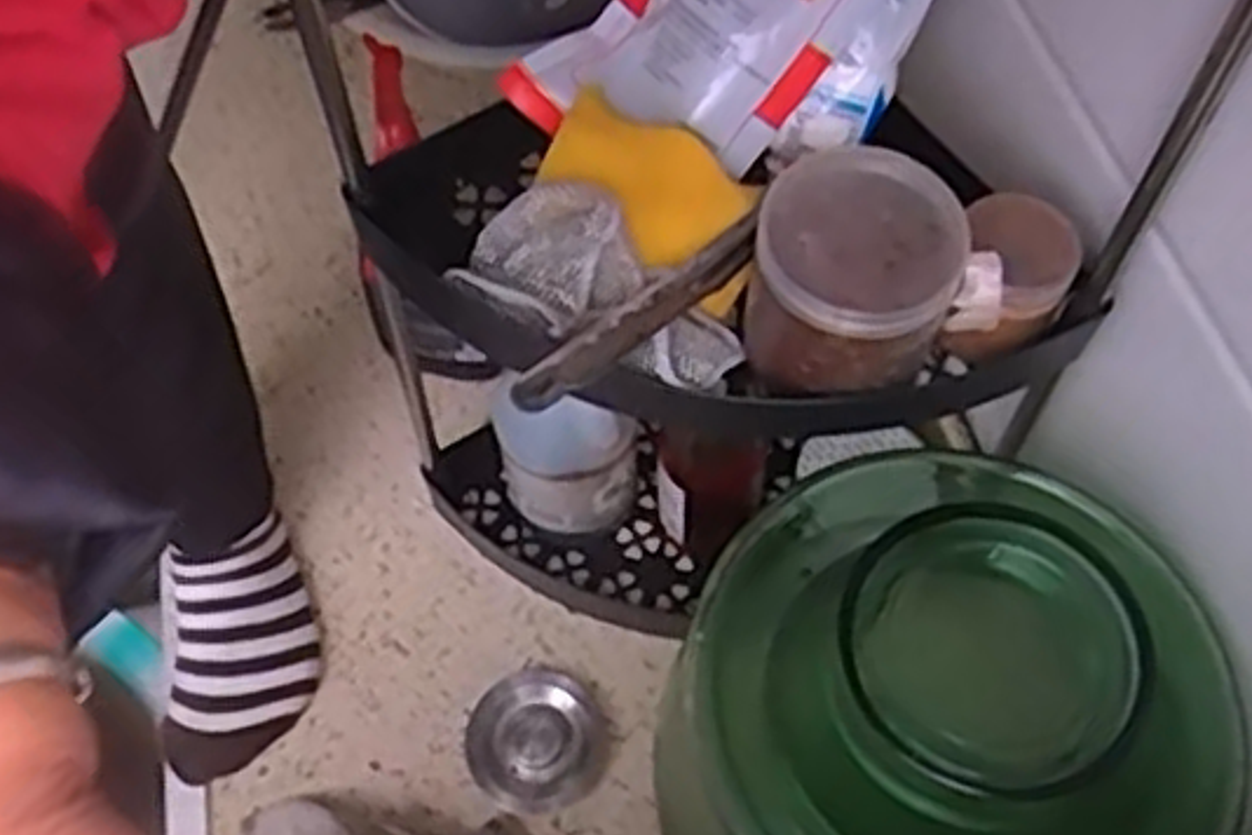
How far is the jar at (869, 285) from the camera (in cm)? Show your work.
Endpoints: (855, 145), (855, 392)
Physical size: about 10.3 cm
Size in the image = 392 - 145 = 247 px
Focal length: about 1350 px
Distance = focal length * physical size / size in the image = 1350 * 10.3 / 247 = 56.3 cm
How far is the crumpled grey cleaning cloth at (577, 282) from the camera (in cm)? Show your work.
Endpoints: (476, 241), (740, 241)
Physical size: about 11.4 cm
Size in the image = 740 - 476 = 264 px
Distance = focal length * physical size / size in the image = 1350 * 11.4 / 264 = 58.3 cm
